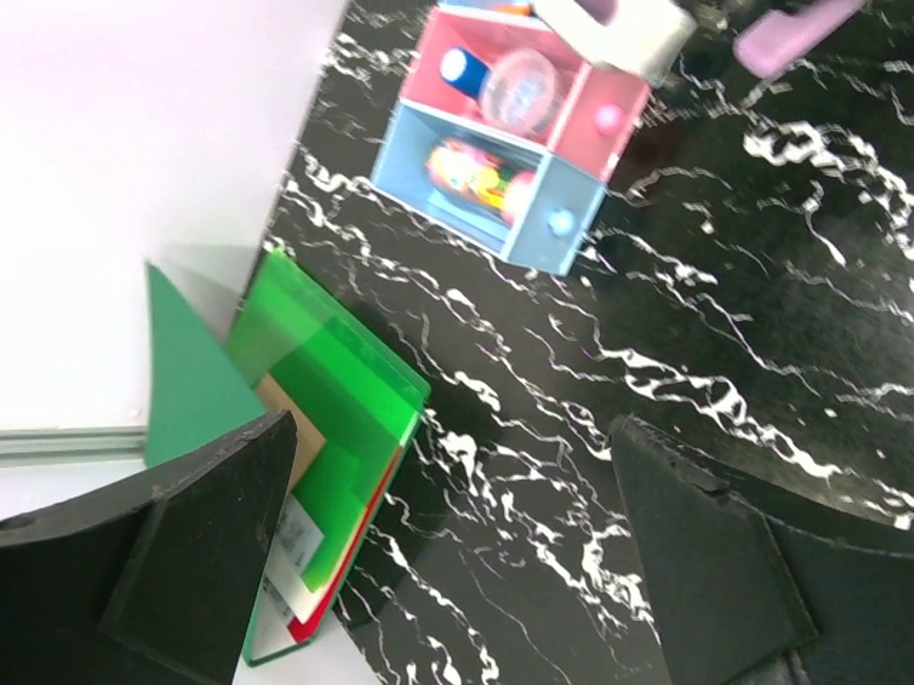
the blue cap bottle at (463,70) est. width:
3.5 cm
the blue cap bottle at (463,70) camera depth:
41.7 cm
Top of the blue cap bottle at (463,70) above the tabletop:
6.9 cm
